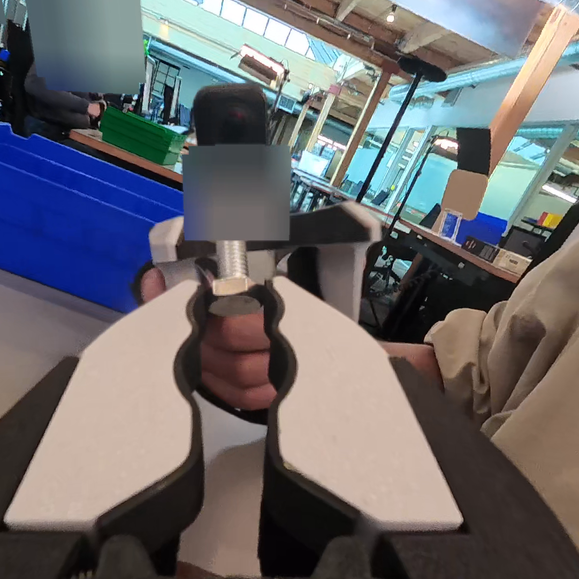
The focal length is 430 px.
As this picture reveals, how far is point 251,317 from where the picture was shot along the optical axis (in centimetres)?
22.3

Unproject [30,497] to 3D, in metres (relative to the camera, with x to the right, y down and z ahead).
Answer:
(-0.040, 0.032, 0.059)

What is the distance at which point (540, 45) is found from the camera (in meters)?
3.88

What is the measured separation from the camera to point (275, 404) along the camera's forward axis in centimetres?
8.2

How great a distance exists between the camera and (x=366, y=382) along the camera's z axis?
89 mm

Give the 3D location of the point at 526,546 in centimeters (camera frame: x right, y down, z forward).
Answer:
(3.2, 3.6, 6.2)

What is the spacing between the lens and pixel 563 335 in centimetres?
38.6

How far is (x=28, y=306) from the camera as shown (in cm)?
35.3

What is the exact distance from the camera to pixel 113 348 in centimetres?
9.2

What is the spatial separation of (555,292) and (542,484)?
0.560ft

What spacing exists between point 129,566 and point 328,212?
146mm

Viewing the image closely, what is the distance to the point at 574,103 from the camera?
15.690 feet

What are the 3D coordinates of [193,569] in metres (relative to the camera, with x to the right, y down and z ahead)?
(-0.050, 0.143, 0.205)

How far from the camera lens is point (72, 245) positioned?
382mm
